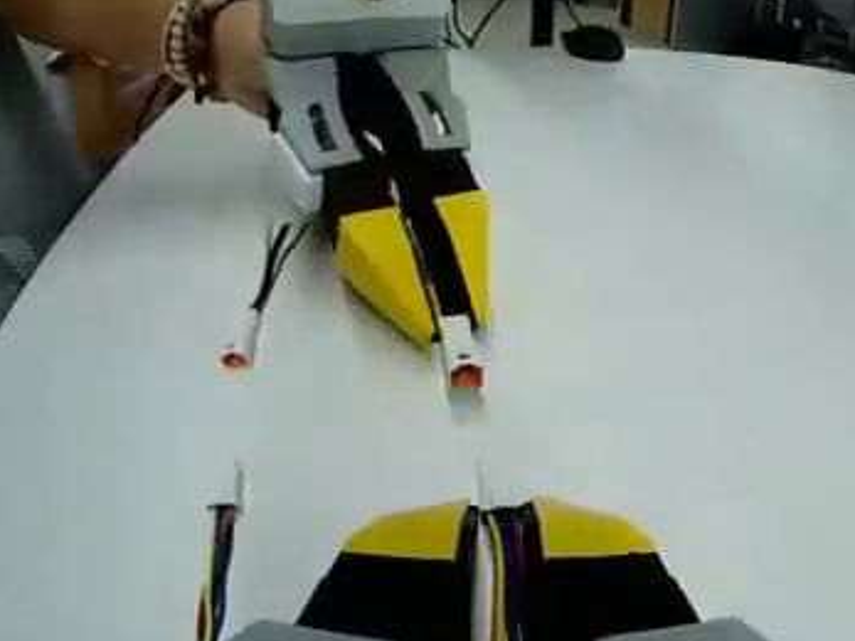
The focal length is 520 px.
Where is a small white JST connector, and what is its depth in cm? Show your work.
Location: (457, 343)
Edge pixels: (450, 315), (468, 387)
Apparent size = sqrt((468 - 450)^2 + (387 - 315)^2) = 74 px
True size: about 2.5 cm
Depth = focal length * true size / apparent size = 520 * 2.5 / 74 = 17.6 cm
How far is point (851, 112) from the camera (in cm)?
51.4
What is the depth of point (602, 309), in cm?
20.9
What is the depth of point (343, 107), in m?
0.214
